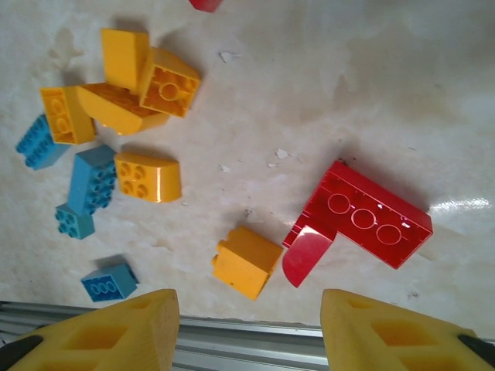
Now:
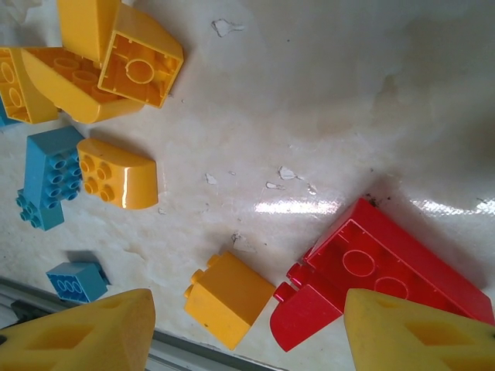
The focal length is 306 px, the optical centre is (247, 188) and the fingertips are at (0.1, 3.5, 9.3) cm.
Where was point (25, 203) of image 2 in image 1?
[63, 217]
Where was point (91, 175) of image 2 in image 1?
[128, 178]
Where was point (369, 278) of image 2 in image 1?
[347, 214]
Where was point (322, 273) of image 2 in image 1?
[315, 217]
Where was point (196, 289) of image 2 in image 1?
[221, 254]
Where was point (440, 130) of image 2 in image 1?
[378, 106]
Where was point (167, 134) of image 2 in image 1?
[188, 139]
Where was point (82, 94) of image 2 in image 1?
[127, 112]
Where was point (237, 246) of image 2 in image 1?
[249, 220]
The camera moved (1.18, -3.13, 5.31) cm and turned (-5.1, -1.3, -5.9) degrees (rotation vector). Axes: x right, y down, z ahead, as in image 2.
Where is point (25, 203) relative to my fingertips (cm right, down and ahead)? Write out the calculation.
Same point in image 1: (63, 217)
Lens distortion: small
Without the rotation = (63, 217) rotated by (5.1, 1.3, 5.9) degrees = (72, 171)
Disparity in x = 72 - 25 = 47 px
Pixels from centre = 72 - 247 = -175 px
Depth = (focal length * move right - pixels from centre * move ahead) / disparity = (306 * 1.18 - (-175) * 5.31) / 47 = (361.08 - (-929.25)) / 47 = 1290.33 / 47 = 27.5 cm
Right of the camera ~ -20.3 cm
Down from the camera ~ 1.4 cm
From the fingertips = (right, down, depth) - fingertips = (-20.3, 1.4, 27.5) - (0.1, 3.5, 9.3) = (-20.4, -2.1, 18.2) cm
Between the fingers? no
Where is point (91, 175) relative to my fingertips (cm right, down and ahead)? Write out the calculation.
Same point in image 1: (128, 178)
Lens distortion: small
Without the rotation = (128, 178) rotated by (5.1, 1.3, 5.9) degrees = (138, 139)
Disparity in x = 138 - 91 = 47 px
Pixels from centre = 138 - 247 = -109 px
Depth = (focal length * move right - pixels from centre * move ahead) / disparity = (306 * 1.18 - (-109) * 5.31) / 47 = (361.08 - (-578.79)) / 47 = 939.87 / 47 = 20.0 cm
Right of the camera = (x - centre x) * depth / focal length = (91 - 247) * 20.0 / 306 = -10.2 cm
Down from the camera = (y - centre y) * depth / focal length = (175 - 188) * 20.0 / 306 = -0.8 cm
From the fingertips = (right, down, depth) - fingertips = (-10.2, -0.8, 20.0) - (0.1, 3.5, 9.3) = (-10.3, -4.3, 10.7) cm
Between the fingers? no
